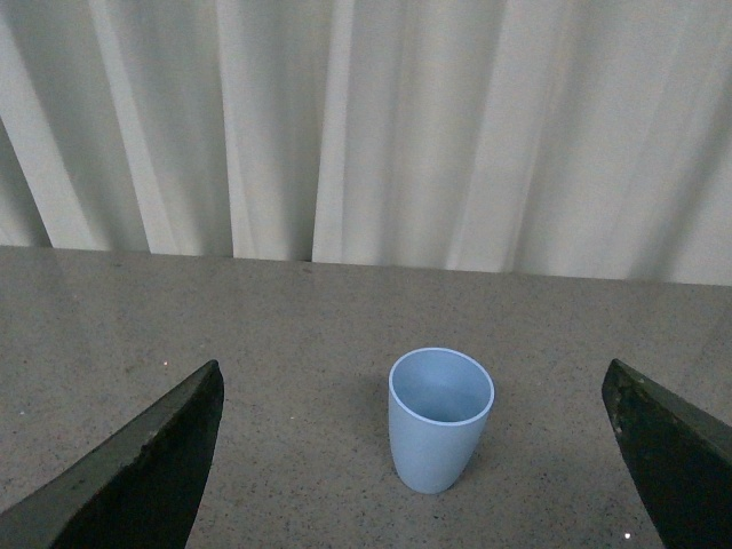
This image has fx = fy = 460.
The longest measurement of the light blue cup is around 11.5 cm.
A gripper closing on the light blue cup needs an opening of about 7.1 cm.
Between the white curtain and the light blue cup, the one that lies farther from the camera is the white curtain.
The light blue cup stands 10.3 cm high.
